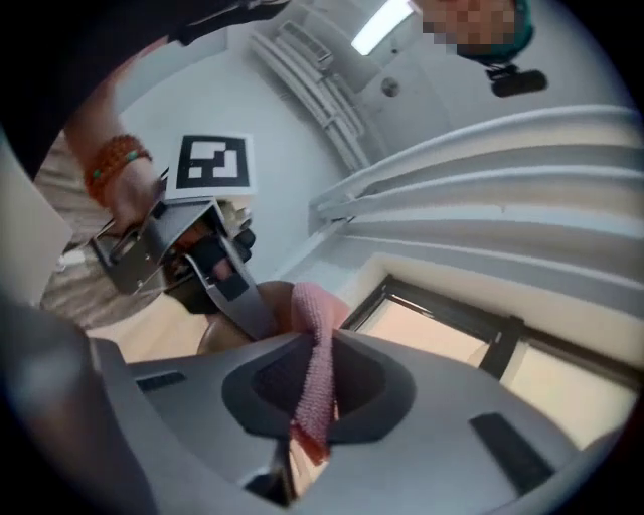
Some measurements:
Q: Depth to the cloth at [310, 313], please. Reply in plain English.
A: I'd say 107 millimetres.
Q: Point [245, 294] vs point [346, 277], which is nearer the lens? Reply in plain English.
A: Point [245, 294] is closer.
Q: What's the 3D distance point [429, 139] to the cloth at [310, 313]? Reply in plain English.
A: Looks like 2172 millimetres.
Q: camera to point [423, 224] distance pls
Reply in plain English.
A: About 865 millimetres from the camera.
